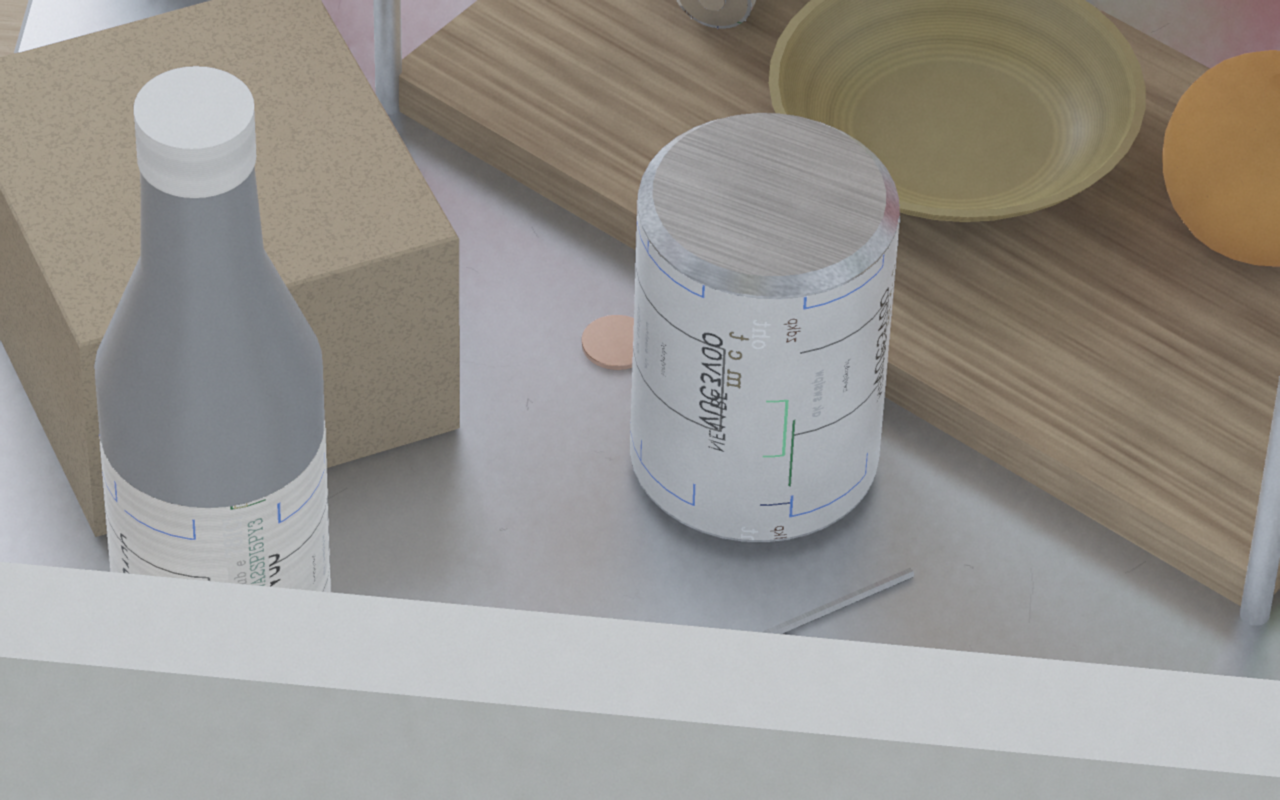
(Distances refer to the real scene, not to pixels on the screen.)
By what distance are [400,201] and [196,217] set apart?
190 mm

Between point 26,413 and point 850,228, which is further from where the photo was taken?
point 26,413

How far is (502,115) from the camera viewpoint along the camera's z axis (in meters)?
1.557

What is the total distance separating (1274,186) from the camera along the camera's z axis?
1.476 metres

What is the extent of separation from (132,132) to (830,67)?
23.6 cm

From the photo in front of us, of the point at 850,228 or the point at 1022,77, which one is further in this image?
the point at 1022,77

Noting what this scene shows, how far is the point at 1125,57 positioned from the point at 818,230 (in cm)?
19.8

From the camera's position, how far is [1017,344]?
149.3cm

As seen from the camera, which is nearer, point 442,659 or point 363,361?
point 442,659

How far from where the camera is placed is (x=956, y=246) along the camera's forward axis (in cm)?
152.1

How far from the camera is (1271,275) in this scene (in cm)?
151.6

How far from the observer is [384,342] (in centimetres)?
144.4

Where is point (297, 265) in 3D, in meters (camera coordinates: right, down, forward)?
(-0.098, -0.038, 1.416)

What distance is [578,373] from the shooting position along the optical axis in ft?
4.928

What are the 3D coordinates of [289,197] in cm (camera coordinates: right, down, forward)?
(-10.1, -5.8, 143.5)

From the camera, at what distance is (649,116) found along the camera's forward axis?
61.34 inches
